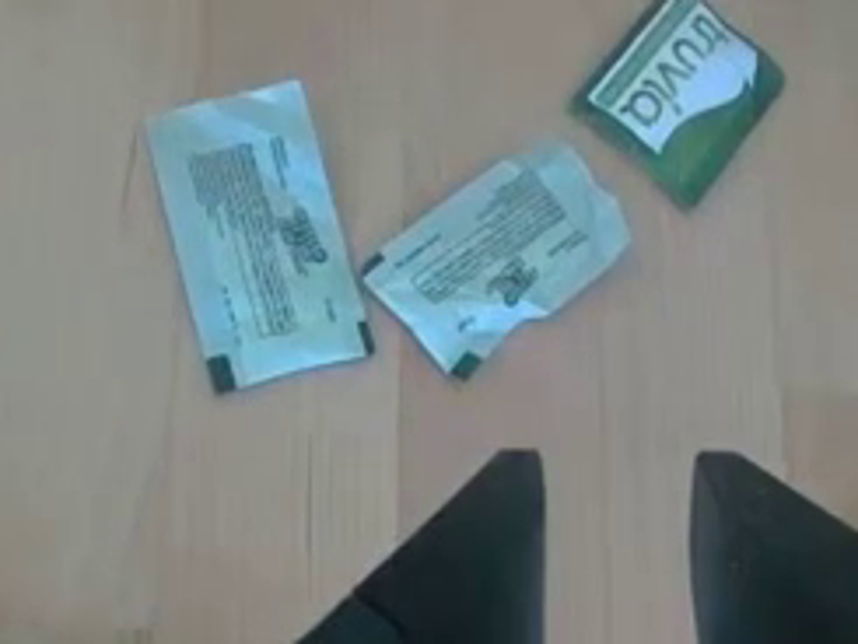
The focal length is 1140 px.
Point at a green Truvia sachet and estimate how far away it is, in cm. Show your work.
Position in the image: (681, 92)
Edge pixels: (623, 40), (738, 142)
Apparent size = sqrt((738 - 623)**2 + (142 - 40)**2) = 154 px
True size ~ 3.9 cm
Distance from the camera = focal length * true size / apparent size = 1140 * 3.9 / 154 = 28.9 cm
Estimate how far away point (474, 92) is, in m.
0.266
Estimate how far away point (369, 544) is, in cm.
23.1
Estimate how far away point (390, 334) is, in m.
0.243
